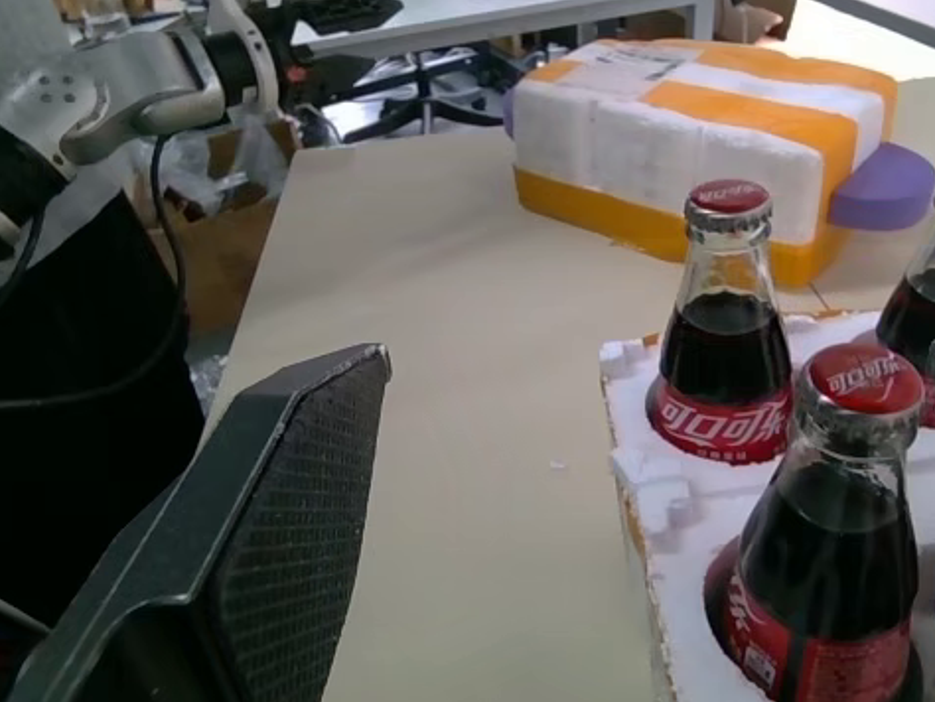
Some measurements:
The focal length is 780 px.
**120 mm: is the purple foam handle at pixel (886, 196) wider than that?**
No.

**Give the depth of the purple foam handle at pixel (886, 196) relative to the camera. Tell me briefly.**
Looking through the camera, the purple foam handle at pixel (886, 196) is about 0.516 m away.

